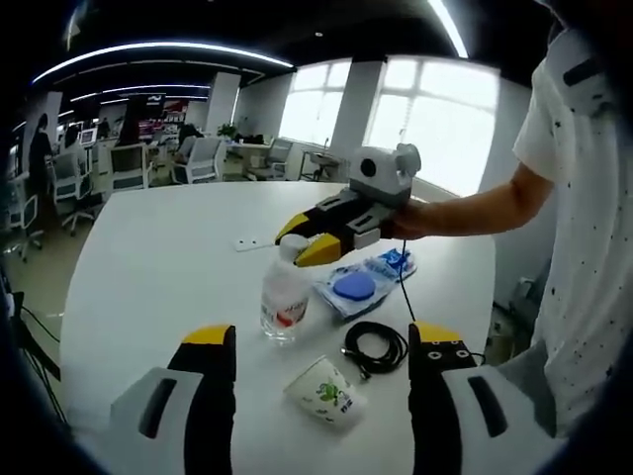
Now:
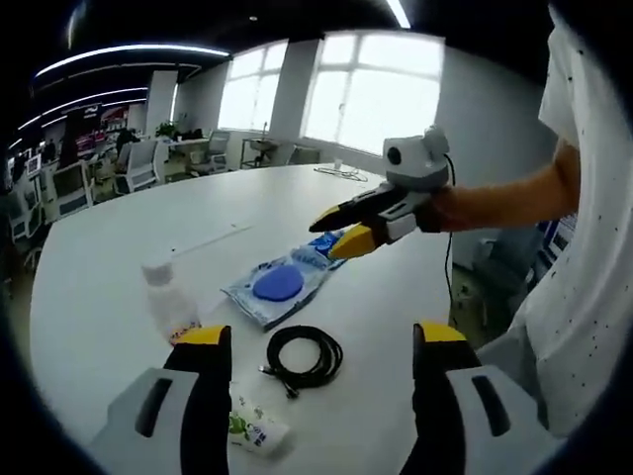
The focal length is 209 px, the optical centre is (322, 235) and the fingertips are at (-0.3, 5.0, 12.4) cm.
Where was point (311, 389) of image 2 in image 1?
[379, 374]
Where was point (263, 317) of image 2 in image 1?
[344, 310]
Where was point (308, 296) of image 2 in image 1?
[380, 299]
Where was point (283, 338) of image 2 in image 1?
[359, 330]
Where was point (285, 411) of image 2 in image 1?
[361, 388]
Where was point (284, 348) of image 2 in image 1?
[360, 338]
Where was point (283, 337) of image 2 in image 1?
[359, 330]
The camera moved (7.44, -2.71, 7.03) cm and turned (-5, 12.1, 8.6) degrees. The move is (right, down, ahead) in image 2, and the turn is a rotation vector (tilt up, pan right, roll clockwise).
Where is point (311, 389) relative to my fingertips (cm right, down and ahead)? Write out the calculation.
In image 1: (379, 374)
Lens distortion: too large to triangulate
Estimated depth ≈ 22.3 cm
Right of the camera ≈ -1.5 cm
Down from the camera ≈ 20.7 cm
From the fingertips = (right, down, depth) - fingertips = (-1.5, 20.7, 22.3) - (-0.3, 5.0, 12.4) = (-1.2, 15.7, 9.9) cm
Between the fingers? no
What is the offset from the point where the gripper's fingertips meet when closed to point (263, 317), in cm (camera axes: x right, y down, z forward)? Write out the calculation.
In image 1: (344, 310)
Lens distortion: too large to triangulate
Estimated depth ≈ 30.6 cm
Right of the camera ≈ -9.4 cm
Down from the camera ≈ 13.1 cm
From the fingertips = (right, down, depth) - fingertips = (-9.4, 13.1, 30.6) - (-0.3, 5.0, 12.4) = (-9.1, 8.1, 18.2) cm
Between the fingers? no
